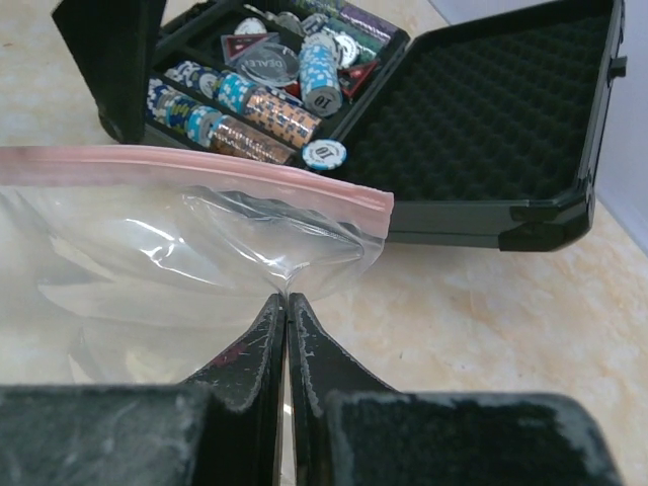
What's the camera's distance to the spot at pixel column 362, row 125?
44.3cm.
For this photo, is the spot at pixel column 262, row 353 or the spot at pixel column 142, row 162 closer to the camera?
The spot at pixel column 262, row 353.
How much distance separates the camera from the spot at pixel column 159, row 169?
13.9cm.
Is it more than 40cm from the camera to the spot at pixel column 613, row 99?
Yes.
how far apart the spot at pixel column 142, row 162 and the spot at pixel column 209, row 115
26.5cm.
Need depth of the spot at pixel column 271, row 63 from the camera.
44.5cm.
Would you say the spot at pixel column 209, row 115 sits under 17cm away from the camera?
No.
What is the Euclidean distance between the spot at pixel column 613, row 99 and the spot at pixel column 159, row 169?
59.3cm.
